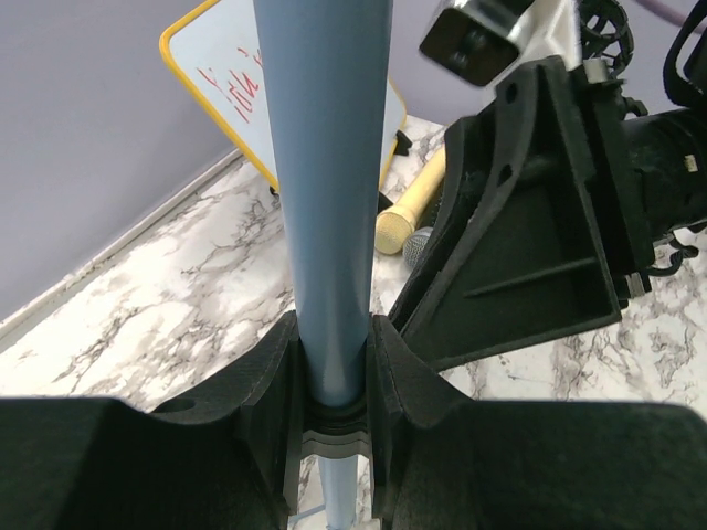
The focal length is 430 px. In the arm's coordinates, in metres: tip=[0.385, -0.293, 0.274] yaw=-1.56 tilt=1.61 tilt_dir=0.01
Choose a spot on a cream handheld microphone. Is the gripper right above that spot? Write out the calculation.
Cream handheld microphone: at (411, 203)
Going straight down, the gripper lands at: (339, 512)
Gap right in the image ≈ 0.081 m
Gap up in the image ≈ 0.327 m
Image right, in the arm's axes = (cos(yaw), sin(yaw)) = (cos(-1.56), sin(-1.56)) = (0.011, -1.000)
Image up, in the arm's axes = (-sin(yaw), cos(yaw)) = (1.000, 0.011)
Move = gap right × image right + gap up × image up = 0.081 × (0.011, -1.000) + 0.327 × (1.000, 0.011) = (0.328, -0.077) m
New position = tip + move = (0.385, -0.293) + (0.328, -0.077) = (0.713, -0.370) m
Length of the move = √(0.328² + (-0.077)²) = 0.337 m
Lined up (within 0.02 m)? 0.337 ≥ 0.02, so no
